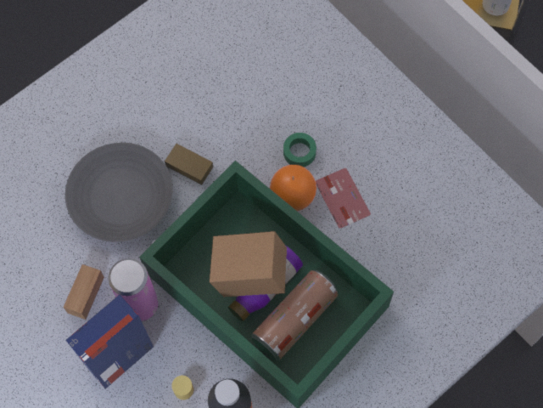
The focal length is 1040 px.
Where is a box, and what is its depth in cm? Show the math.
Position in the image: (249, 264)
Edges: (211, 266), (285, 261)
Size in pixels = √((285 − 211)² + (266 − 261)²) = 74 px
Actual size ≈ 10.4 cm
Depth = focal length × actual size ÷ size in pixels = 1040 × 10.4 ÷ 74 = 146.2 cm
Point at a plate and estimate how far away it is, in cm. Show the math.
Position in the image: (118, 192)
Edges: (65, 192), (171, 192)
Size in pixels = 171 − 65 = 106 px
Actual size ≈ 16.0 cm
Depth = focal length × actual size ÷ size in pixels = 1040 × 16.0 ÷ 106 = 157.0 cm
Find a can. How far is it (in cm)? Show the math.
Position in the image: (294, 314)
Edges: (262, 350), (328, 278)
Size in pixels = √((328 − 262)² + (350 − 278)²) = 98 px
Actual size ≈ 13.7 cm
Depth = focal length × actual size ÷ size in pixels = 1040 × 13.7 ÷ 98 = 145.4 cm
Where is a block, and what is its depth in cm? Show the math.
Position in the image: (83, 291)
Edges: (73, 315), (94, 268)
Size in pixels = √((94 − 73)² + (315 − 268)²) = 51 px
Actual size ≈ 7.3 cm
Depth = focal length × actual size ÷ size in pixels = 1040 × 7.3 ÷ 51 = 148.9 cm
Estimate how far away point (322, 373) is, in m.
1.411
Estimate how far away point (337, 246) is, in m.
1.463
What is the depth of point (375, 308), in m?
1.429
